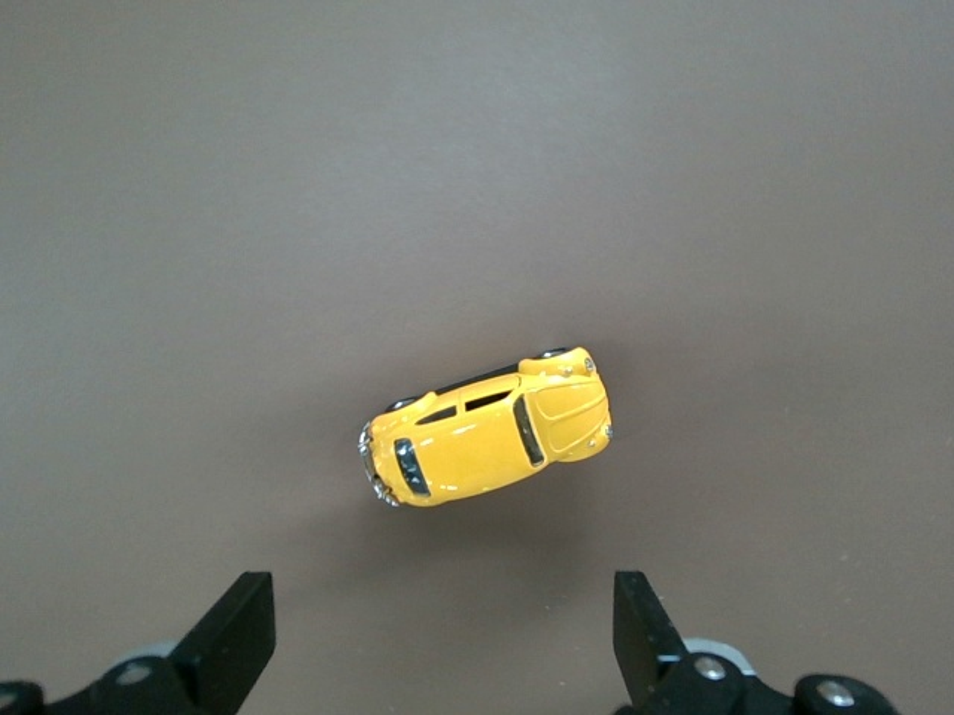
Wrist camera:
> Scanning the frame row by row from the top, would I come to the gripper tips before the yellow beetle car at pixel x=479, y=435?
no
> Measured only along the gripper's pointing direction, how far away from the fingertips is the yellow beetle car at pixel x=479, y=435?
2.7 inches
